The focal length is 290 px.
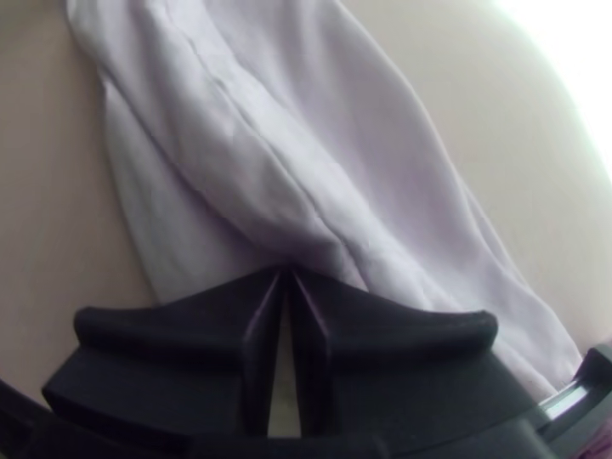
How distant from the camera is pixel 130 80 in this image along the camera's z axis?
11.4 cm

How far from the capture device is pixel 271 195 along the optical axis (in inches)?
4.36

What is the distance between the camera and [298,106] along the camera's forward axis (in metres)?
0.134

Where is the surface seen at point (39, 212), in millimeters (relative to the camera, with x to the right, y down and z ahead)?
(-170, -5, 128)

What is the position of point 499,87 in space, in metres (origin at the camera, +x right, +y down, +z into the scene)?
(0.163, -0.110, 0.180)

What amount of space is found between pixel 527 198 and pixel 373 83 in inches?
5.65

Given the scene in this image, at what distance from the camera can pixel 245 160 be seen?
111 mm

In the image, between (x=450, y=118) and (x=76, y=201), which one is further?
(x=450, y=118)

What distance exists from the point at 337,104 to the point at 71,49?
0.218 m

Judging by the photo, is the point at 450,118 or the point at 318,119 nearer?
the point at 318,119

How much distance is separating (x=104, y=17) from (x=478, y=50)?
0.949 feet

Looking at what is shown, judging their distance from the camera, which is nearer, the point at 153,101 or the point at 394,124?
the point at 153,101

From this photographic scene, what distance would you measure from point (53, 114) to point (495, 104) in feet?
1.091

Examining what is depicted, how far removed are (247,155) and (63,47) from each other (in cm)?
21.5

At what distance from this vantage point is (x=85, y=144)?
5.44 inches

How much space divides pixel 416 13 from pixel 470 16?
0.072 metres

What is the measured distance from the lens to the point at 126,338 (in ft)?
0.123

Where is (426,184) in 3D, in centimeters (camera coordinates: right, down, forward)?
(6.1, -2.2, 13.8)

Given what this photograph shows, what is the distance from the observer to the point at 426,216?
0.455 ft

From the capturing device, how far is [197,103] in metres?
0.112

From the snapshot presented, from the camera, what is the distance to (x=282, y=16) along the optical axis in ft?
0.449
